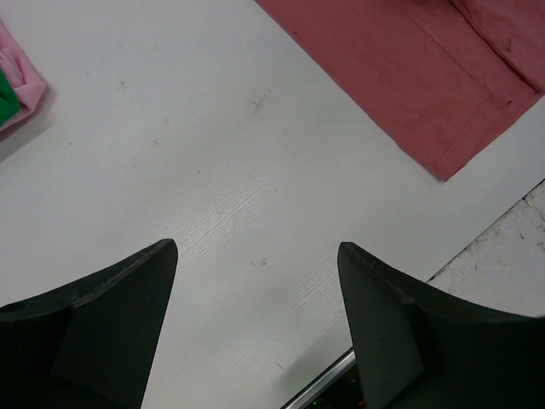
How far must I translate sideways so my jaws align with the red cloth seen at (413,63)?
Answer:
Right by 0.18 m.
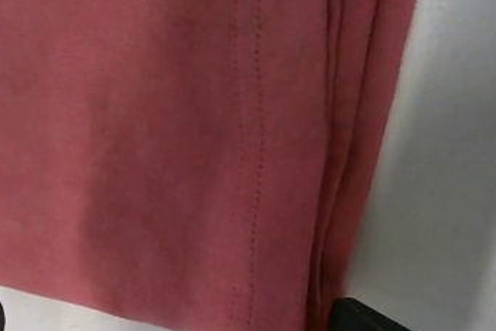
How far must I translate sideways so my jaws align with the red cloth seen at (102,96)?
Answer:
Left by 0.02 m.
